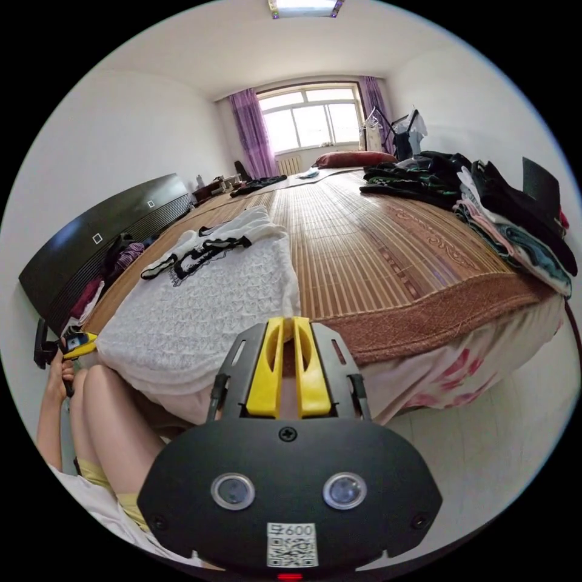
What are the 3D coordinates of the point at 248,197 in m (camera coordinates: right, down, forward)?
(-0.303, -0.726, 1.088)

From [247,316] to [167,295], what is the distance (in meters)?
0.281

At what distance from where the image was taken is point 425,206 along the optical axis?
1.215 ft

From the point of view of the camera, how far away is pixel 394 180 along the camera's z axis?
21.22 inches

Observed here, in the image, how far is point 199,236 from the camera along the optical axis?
0.687 meters

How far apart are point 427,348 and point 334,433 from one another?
0.177 m

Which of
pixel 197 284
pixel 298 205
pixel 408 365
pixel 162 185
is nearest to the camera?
pixel 408 365

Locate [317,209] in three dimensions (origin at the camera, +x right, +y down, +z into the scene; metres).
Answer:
(0.101, -0.322, 0.565)

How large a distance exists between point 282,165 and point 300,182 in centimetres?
399.6

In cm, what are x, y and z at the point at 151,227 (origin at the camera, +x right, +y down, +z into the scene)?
(-155.9, -79.4, 143.6)

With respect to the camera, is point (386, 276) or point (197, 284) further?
point (197, 284)

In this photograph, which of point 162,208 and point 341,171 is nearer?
point 341,171

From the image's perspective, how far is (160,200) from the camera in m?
1.563

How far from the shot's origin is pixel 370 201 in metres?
0.462

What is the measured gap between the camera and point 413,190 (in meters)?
0.449

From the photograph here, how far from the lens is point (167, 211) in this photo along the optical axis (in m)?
1.669

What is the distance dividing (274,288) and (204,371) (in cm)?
17.7

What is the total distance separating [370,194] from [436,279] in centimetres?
47.0

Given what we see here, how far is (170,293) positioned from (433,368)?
54.9 cm

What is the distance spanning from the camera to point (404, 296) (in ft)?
0.683

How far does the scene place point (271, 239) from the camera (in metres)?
0.452

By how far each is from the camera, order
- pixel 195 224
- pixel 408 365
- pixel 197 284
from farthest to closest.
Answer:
pixel 195 224, pixel 197 284, pixel 408 365
